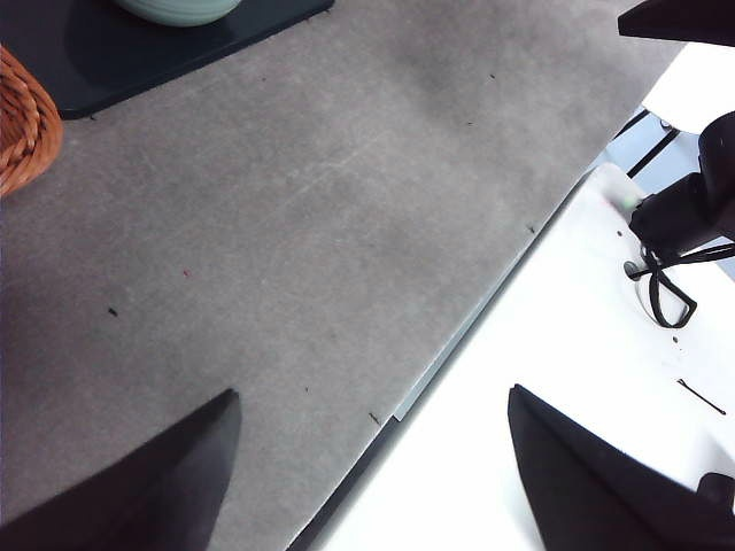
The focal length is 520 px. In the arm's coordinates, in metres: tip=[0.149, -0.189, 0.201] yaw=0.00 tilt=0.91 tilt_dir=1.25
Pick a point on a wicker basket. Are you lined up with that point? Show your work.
Wicker basket: at (31, 131)
Going straight down, the gripper lands at: (247, 486)
Gap right in the picture ≈ -0.122 m
Gap up in the picture ≈ 0.133 m
Picture right, in the arm's axes = (cos(yaw), sin(yaw)) = (cos(0.00), sin(0.00)) = (1.000, 0.000)
Picture up, in the arm's axes = (-sin(yaw), cos(yaw)) = (0.000, 1.000)
Move = gap right * picture right + gap up * picture up = -0.122 * (1.000, 0.000) + 0.133 * (0.000, 1.000) = (-0.122, 0.133) m
New position = tip + move = (0.149, -0.189) + (-0.122, 0.133) = (0.027, -0.056) m
Distance to move = sqrt((-0.122)^2 + 0.133^2) = 0.180 m
Lined up (within 0.02 m)? 0.180 >= 0.02, so no
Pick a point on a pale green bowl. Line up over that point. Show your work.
Pale green bowl: at (182, 17)
Going straight down, the gripper lands at: (247, 486)
Gap right in the picture ≈ -0.079 m
Gap up in the picture ≈ 0.265 m
Picture right, in the arm's axes = (cos(yaw), sin(yaw)) = (cos(0.00), sin(0.00)) = (1.000, 0.000)
Picture up, in the arm's axes = (-sin(yaw), cos(yaw)) = (0.000, 1.000)
Move = gap right * picture right + gap up * picture up = -0.079 * (1.000, 0.000) + 0.265 * (0.000, 1.000) = (-0.079, 0.265) m
New position = tip + move = (0.149, -0.189) + (-0.079, 0.265) = (0.070, 0.076) m
Distance to move = sqrt((-0.079)^2 + 0.265^2) = 0.277 m
Already lined up (within 0.02 m)? 0.277 >= 0.02, so no
